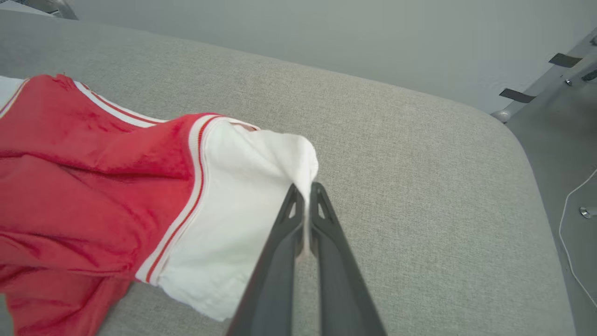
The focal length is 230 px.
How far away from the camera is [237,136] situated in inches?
5.67

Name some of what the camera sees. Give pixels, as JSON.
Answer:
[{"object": "white cable", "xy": [560, 234]}]

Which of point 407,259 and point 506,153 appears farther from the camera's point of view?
point 506,153

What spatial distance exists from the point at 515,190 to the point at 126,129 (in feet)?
1.41

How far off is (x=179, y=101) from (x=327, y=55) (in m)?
0.36

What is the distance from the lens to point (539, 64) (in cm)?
39.6

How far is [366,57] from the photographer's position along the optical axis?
48.5 cm

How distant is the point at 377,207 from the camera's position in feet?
0.73

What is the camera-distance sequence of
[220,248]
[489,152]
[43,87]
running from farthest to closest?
[489,152] > [43,87] > [220,248]

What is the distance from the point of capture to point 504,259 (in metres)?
0.22

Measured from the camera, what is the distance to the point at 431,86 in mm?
498

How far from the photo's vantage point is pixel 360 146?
256 millimetres

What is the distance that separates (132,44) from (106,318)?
1.099ft

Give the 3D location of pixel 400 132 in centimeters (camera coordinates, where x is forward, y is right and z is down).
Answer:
(27.6, 12.5, -4.1)

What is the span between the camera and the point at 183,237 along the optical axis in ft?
0.49

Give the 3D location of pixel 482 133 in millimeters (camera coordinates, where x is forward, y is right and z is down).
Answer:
(297, 245, -44)

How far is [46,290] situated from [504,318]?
1.171ft

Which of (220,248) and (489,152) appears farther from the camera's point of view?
(489,152)
